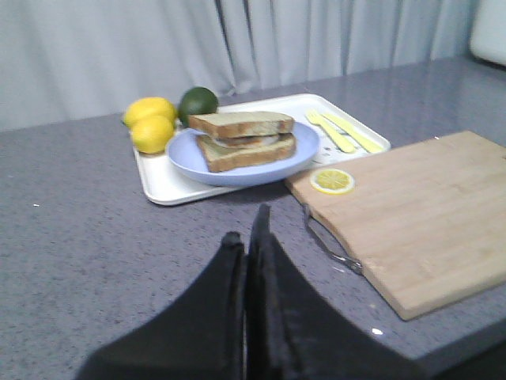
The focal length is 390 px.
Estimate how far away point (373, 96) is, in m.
0.811
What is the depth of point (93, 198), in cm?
52.5
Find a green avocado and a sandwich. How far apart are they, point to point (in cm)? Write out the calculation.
Green avocado: pixel (199, 100), depth ≈ 66.1 cm
Sandwich: pixel (257, 138), depth ≈ 54.8 cm
Gap across the image ≈ 12.2 cm
Depth gap = 66.1 - 54.8 = 11.3 cm
Distance = √(gap across the image² + depth gap²) = √(12.2² + 11.3²) = 16.6 cm
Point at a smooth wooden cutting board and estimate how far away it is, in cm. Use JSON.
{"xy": [422, 215], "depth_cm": 44.5}
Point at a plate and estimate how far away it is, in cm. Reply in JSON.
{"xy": [185, 154], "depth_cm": 58.2}
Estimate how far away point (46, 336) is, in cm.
34.5
